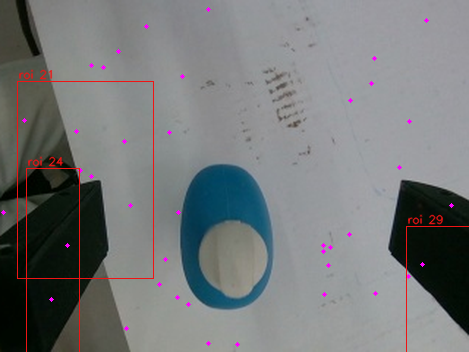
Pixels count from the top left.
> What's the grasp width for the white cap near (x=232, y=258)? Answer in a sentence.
My estimate is 1.3 inches.
